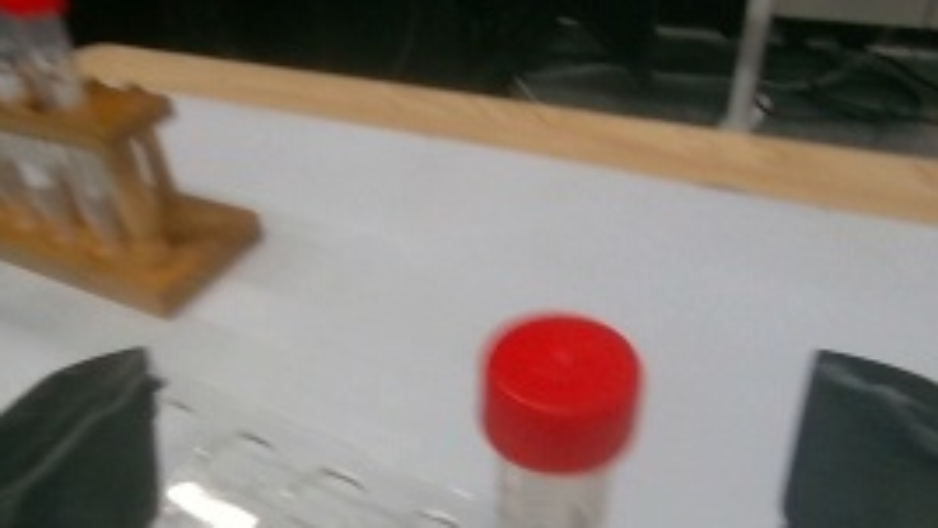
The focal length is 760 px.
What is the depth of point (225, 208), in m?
0.360
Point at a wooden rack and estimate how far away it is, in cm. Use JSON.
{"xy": [190, 236], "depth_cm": 34.4}
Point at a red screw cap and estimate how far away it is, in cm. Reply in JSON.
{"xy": [561, 375], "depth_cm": 9.5}
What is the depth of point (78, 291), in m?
0.346
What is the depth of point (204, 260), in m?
0.331
